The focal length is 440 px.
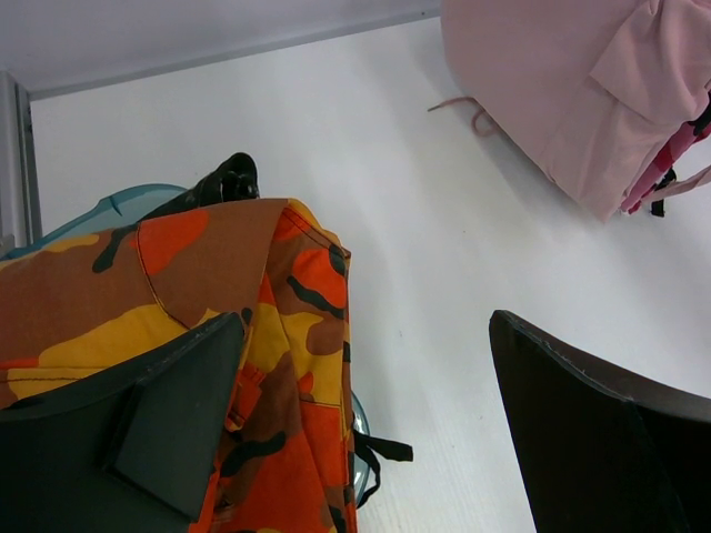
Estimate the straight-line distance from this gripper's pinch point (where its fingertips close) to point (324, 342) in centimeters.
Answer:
19.6

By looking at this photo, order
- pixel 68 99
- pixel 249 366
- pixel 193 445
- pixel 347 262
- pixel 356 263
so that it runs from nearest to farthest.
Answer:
pixel 193 445 → pixel 249 366 → pixel 347 262 → pixel 356 263 → pixel 68 99

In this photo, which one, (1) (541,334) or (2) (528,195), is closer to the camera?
(1) (541,334)

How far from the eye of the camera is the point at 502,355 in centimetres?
13.5

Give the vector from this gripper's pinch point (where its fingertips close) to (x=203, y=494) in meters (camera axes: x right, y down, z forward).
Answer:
(-0.044, 0.043, -0.032)

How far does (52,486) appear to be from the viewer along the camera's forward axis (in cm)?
6.3

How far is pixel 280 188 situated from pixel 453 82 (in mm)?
285

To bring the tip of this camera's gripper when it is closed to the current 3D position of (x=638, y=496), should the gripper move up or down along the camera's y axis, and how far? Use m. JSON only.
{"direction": "down", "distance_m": 0.017}

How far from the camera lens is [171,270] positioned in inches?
11.12

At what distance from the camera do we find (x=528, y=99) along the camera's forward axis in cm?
42.7

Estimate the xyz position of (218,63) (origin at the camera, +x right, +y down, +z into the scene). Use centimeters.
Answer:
(-19.7, -28.0, 59.3)

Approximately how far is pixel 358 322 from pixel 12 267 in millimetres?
302

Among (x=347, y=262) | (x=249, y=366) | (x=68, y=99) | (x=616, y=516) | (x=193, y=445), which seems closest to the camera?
(x=616, y=516)

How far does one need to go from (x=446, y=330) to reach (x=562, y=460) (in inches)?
15.12

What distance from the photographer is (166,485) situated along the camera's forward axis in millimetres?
95

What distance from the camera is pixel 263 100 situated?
0.574m

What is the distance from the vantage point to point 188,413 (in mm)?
106

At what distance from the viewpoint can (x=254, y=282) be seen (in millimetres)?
285

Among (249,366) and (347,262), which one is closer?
(249,366)

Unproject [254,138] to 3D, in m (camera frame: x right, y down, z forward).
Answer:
(-0.135, -0.164, 0.552)

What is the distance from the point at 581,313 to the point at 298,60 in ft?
1.614

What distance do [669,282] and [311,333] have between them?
434 millimetres

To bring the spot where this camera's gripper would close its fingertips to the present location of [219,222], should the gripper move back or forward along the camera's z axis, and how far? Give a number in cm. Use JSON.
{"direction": "forward", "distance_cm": 14.8}

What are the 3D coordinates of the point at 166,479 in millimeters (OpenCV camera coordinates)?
(-43, 47, 95)

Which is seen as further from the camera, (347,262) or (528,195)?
(528,195)

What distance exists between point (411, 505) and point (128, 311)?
1.025ft

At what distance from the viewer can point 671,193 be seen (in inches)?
15.30
